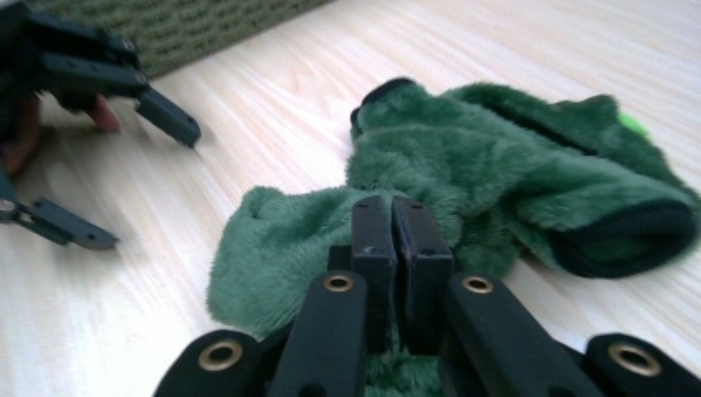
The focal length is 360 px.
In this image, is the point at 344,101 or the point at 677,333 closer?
the point at 677,333

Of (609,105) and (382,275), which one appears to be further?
(609,105)

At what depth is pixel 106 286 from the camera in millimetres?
191

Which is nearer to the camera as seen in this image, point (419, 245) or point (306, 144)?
point (419, 245)

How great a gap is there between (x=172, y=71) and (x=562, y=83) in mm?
311

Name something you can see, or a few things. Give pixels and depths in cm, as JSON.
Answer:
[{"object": "fleece", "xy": [498, 184], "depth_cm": 14.4}]

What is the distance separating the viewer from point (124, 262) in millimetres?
199

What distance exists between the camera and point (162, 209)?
0.220 metres

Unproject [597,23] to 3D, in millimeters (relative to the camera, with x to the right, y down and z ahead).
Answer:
(218, -154, 314)

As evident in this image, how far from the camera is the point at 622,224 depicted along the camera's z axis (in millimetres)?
129

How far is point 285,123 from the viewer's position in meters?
0.257

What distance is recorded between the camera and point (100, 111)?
0.803 ft

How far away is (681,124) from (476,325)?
28.1cm

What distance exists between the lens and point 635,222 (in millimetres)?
128

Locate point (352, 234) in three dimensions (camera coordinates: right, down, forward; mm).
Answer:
(1, 8, 84)

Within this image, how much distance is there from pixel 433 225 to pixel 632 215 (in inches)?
3.53

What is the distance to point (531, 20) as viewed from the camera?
322 mm
